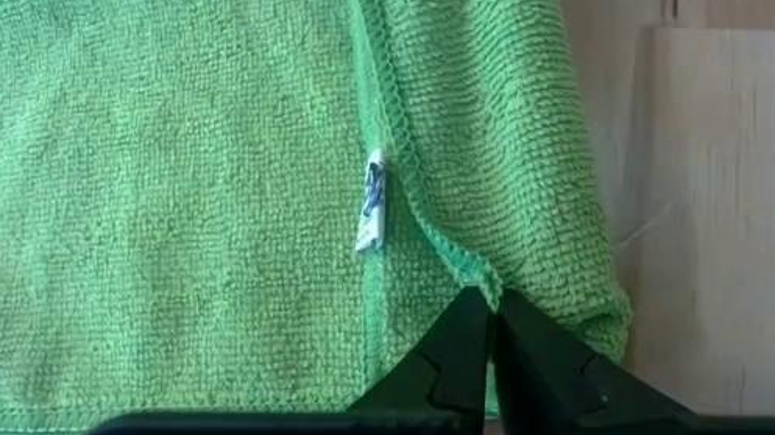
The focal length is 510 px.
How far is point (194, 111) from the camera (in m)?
0.14
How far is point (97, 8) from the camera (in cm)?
14.6
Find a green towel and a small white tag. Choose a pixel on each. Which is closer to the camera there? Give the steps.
Green towel: pixel (189, 75), depth ≈ 13.9 cm
Small white tag: pixel (373, 211), depth ≈ 11.7 cm
Depths: 11.7 < 13.9
Closer to the camera: small white tag
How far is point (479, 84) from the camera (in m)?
0.12
